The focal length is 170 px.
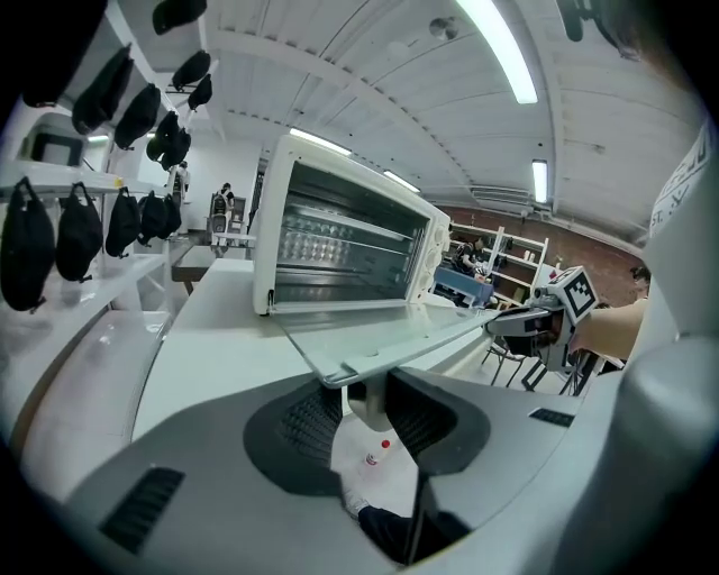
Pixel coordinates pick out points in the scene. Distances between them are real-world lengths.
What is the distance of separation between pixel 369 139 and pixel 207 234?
4130 mm

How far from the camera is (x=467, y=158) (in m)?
2.38

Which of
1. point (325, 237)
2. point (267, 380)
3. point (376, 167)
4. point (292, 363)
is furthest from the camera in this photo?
point (376, 167)

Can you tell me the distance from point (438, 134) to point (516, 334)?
10.676 ft

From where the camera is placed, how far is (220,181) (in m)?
2.96

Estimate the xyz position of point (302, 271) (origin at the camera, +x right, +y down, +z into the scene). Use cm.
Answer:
(-10.2, -2.5, 28.7)

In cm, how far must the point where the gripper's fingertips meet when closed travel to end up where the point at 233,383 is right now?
15.6

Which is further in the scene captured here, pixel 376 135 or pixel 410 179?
pixel 410 179

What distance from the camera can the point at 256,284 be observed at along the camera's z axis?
0.23 meters

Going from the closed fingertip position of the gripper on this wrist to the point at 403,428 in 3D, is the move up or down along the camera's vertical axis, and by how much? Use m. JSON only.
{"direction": "down", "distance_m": 0.026}

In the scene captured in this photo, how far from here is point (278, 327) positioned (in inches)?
10.03

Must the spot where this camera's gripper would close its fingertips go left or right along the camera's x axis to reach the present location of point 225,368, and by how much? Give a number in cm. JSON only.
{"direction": "left", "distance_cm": 16.3}

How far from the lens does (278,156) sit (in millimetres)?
173

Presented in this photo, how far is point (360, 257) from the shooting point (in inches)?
13.73

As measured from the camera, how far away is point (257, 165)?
11.449 ft

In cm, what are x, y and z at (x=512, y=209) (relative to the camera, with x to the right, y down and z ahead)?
(337.1, -169.5, 284.4)

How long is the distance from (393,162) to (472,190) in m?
1.95

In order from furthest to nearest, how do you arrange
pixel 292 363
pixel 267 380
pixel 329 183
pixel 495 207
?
pixel 495 207, pixel 329 183, pixel 292 363, pixel 267 380

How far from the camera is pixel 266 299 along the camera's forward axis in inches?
9.39

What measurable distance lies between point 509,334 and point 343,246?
1.029 feet

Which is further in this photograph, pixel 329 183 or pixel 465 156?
pixel 465 156

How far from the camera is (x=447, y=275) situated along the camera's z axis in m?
2.46

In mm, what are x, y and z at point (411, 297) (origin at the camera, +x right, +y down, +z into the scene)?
(132, 30, 432)

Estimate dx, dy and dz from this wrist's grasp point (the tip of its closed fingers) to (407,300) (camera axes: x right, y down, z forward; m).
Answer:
(0.113, -0.014, 0.327)

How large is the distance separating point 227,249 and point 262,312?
4.333 feet

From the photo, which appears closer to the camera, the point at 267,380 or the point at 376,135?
the point at 267,380

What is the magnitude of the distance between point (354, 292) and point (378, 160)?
446.2 centimetres
